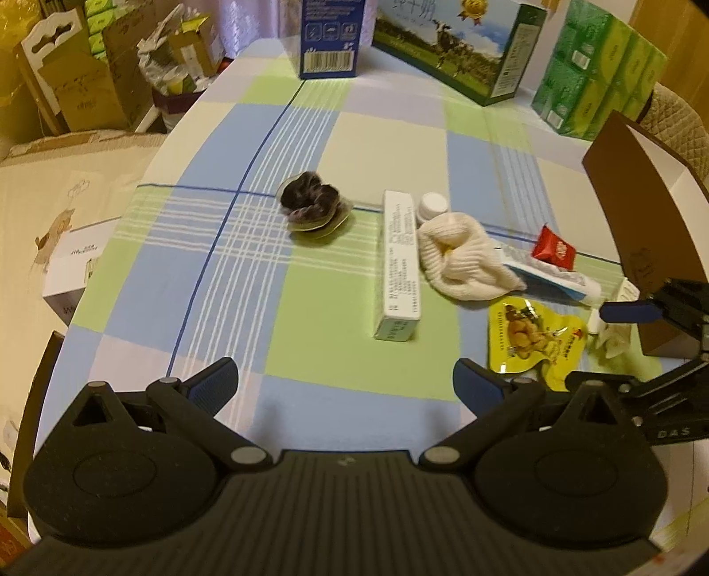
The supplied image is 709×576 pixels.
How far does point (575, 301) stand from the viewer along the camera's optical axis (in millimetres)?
288

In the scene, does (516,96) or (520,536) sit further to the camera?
(516,96)

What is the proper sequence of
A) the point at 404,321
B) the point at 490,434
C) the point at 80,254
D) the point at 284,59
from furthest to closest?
the point at 284,59 > the point at 80,254 > the point at 404,321 > the point at 490,434

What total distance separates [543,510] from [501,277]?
23.7 cm

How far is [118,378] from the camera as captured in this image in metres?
0.211

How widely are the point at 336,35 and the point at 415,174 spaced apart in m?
0.258

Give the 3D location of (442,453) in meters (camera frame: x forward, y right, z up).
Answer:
(0.060, 0.020, -0.036)

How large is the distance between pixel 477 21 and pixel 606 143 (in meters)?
0.272

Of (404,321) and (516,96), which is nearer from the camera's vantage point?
(404,321)

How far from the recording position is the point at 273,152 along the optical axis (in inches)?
13.85

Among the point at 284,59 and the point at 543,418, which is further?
the point at 284,59

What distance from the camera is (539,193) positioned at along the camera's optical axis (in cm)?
36.6

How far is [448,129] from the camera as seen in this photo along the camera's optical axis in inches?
16.16

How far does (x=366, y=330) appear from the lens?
0.256 meters

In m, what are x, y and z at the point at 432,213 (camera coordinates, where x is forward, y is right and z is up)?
(0.273, 0.074, 0.058)

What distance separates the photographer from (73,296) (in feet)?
1.051

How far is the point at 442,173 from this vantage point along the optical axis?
35.9cm

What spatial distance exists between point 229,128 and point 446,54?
1.235ft

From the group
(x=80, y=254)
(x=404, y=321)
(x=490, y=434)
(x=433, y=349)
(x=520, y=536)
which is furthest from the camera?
(x=80, y=254)

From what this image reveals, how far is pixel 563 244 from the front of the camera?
29.4 cm

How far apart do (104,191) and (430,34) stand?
2.680 feet

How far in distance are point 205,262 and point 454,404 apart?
237 millimetres

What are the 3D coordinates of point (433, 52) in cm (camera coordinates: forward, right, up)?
(46.0, 15.1, 39.7)
